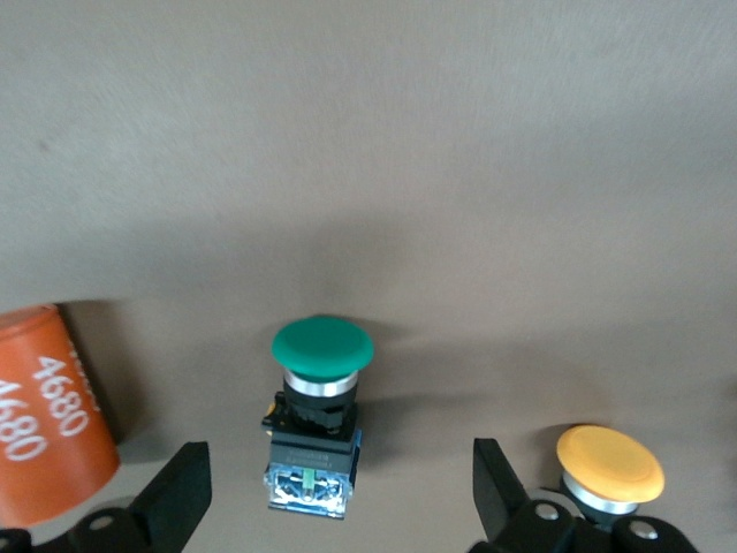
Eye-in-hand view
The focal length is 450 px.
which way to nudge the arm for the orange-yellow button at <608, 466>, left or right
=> Easy: right.
